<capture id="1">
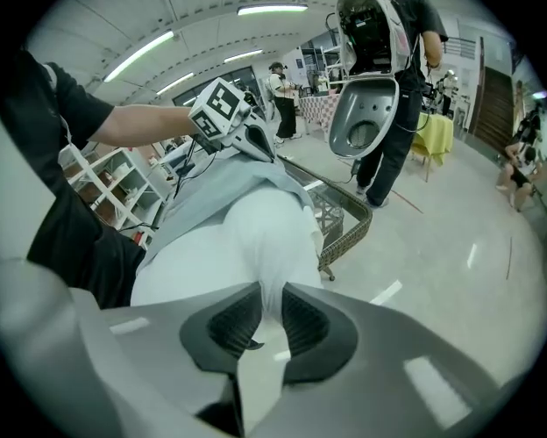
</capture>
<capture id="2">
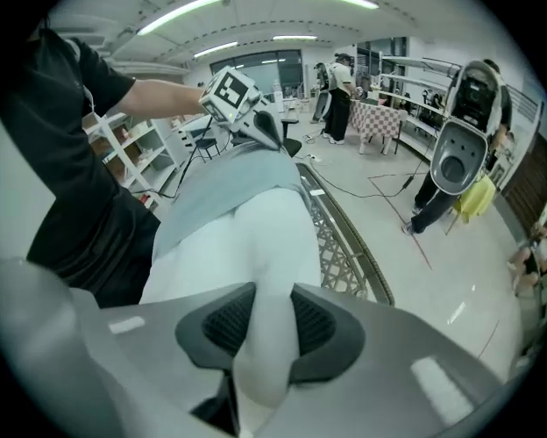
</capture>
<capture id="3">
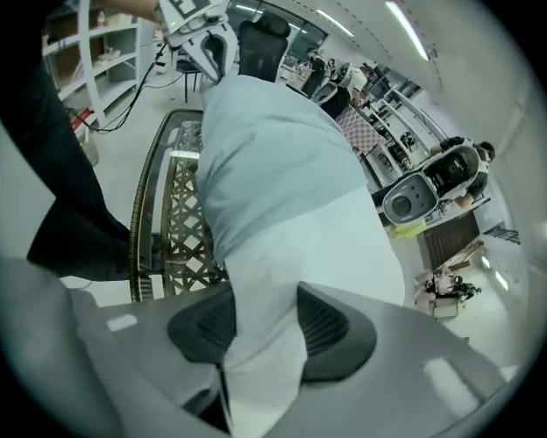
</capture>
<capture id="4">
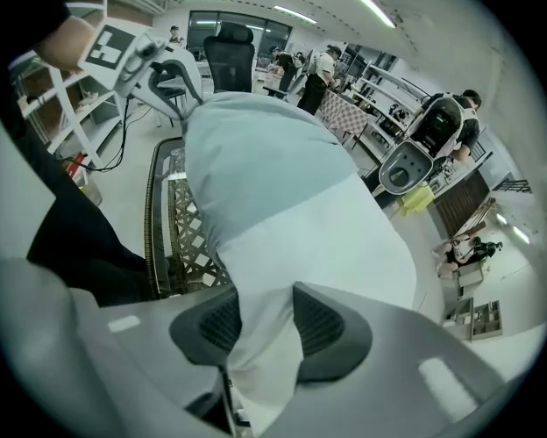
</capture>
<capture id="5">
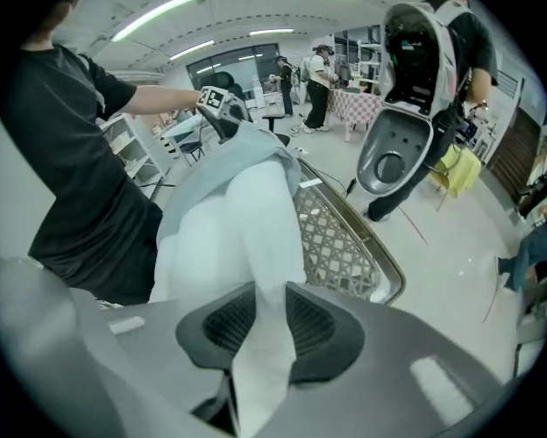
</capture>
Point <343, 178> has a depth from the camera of 55.9 inches.
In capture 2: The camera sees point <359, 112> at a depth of 57.8 inches.
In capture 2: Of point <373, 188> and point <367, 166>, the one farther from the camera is point <367, 166>.
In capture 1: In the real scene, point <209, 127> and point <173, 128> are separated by 4.6 inches, point to point.
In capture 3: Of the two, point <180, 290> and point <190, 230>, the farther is point <190, 230>.
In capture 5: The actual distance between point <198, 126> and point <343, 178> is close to 69.5 inches.
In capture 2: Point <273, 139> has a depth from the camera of 11.1 inches.
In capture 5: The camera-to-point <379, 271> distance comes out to 10.8 inches.
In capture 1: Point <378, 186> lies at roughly 35.3 inches from the camera.
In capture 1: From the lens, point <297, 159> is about 75.7 inches away.
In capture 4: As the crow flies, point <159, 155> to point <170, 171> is 3.2 inches.
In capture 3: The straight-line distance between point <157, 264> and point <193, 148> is 10.4 inches.
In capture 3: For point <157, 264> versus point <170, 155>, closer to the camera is point <157, 264>.
